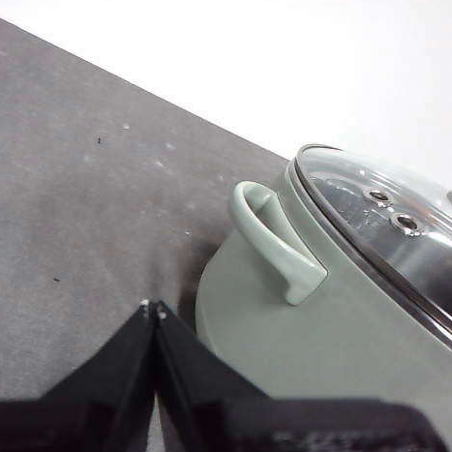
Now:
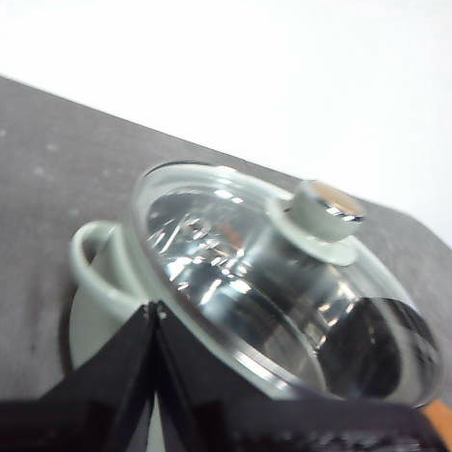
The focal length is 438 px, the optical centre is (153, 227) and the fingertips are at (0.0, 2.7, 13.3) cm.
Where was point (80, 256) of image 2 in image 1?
[246, 205]
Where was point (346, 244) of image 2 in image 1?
out of view
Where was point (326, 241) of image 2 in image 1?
out of view
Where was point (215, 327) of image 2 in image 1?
[417, 293]
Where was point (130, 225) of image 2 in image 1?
[290, 191]
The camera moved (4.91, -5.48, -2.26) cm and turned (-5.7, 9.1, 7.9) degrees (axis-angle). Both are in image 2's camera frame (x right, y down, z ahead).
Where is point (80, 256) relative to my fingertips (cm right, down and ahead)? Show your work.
Match in image 1: (246, 205)
Lens distortion: small
With the camera's turn undone = (246, 205) rotated by (5.7, -9.1, -7.9) degrees = (169, 154)
Parallax in y = 154 - 256 = -102 px
Pixels from centre = 154 - 227 = -73 px
Depth = (focal length × move down - pixels from centre × move ahead) / parallax = (438 × (-5.48) - (-73) × (-2.26)) / (-102) = (-2400.24 - 164.98) / (-102) = -2565.22 / (-102) = 25.1 cm
Right of the camera = (x - centre x) × depth / focal length = (80 - 153) × 25.1 / 438 = -4.2 cm
Down from the camera = (y - centre y) × depth / focal length = (256 - 227) × 25.1 / 438 = 1.7 cm
Offset = (right, down, depth) - fingertips = (-4.2, 1.7, 25.1) - (0.0, 2.7, 13.3) = (-4.2, -1.0, 11.8) cm
Would the fingertips close on that exact spot? no
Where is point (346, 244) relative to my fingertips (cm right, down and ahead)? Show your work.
Match in image 1: out of view, so can't triangulate
Depth ≈ 28.9 cm
Right of the camera = (x - centre x) × depth / focal length = (346 - 153) × 28.9 / 438 = 12.7 cm
Down from the camera = (y - centre y) × depth / focal length = (244 - 227) × 28.9 / 438 = 1.1 cm
Offset = (right, down, depth) - fingertips = (12.7, 1.1, 28.9) - (0.0, 2.7, 13.3) = (12.7, -1.6, 15.6) cm
Would the fingertips close on that exact spot? no
